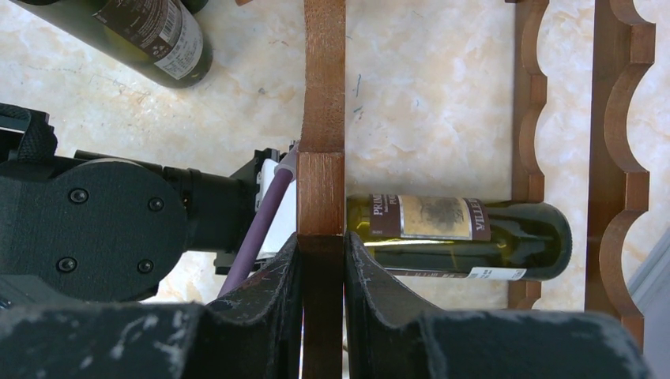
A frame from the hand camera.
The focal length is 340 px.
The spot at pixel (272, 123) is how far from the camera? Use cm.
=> roughly 36.4cm
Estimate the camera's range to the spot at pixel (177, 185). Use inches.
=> roughly 8.4in
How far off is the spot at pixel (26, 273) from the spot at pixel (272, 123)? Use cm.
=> roughly 26.7cm
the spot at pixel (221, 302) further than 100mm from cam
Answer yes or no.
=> no
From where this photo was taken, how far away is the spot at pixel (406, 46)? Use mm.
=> roughly 365mm
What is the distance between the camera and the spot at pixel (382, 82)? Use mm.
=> roughly 366mm
